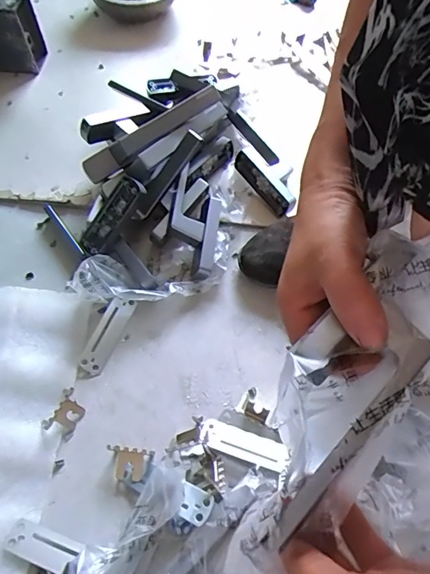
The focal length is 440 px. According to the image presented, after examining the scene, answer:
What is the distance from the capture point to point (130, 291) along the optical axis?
47.8 centimetres

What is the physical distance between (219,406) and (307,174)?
0.850ft

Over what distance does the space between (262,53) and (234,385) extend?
0.565m

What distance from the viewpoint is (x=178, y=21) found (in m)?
0.795

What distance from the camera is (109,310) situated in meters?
0.503

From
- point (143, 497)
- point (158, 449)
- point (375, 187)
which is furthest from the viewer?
point (158, 449)

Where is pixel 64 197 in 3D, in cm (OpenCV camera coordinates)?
(-19.8, -11.7, 58.1)

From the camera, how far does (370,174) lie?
26.1 centimetres

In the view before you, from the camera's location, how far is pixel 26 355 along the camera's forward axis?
47.0 centimetres

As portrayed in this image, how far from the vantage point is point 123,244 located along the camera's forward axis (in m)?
0.521

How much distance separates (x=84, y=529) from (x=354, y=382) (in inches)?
11.44

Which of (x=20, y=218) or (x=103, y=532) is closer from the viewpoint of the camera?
(x=103, y=532)

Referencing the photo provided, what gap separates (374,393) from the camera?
0.824 feet

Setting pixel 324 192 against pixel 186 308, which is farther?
pixel 186 308

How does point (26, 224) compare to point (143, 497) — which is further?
point (26, 224)

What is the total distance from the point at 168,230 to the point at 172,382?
178 mm

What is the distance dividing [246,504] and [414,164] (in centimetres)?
31.6

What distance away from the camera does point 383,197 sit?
0.269m

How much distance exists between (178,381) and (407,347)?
28.3cm

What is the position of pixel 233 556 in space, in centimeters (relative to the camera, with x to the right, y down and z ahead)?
(0.9, 13.5, 22.2)

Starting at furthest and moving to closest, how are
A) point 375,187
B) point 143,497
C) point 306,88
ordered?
1. point 306,88
2. point 143,497
3. point 375,187

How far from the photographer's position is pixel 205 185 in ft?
1.798

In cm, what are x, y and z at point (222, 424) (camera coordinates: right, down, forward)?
(0.7, 13.7, 44.2)
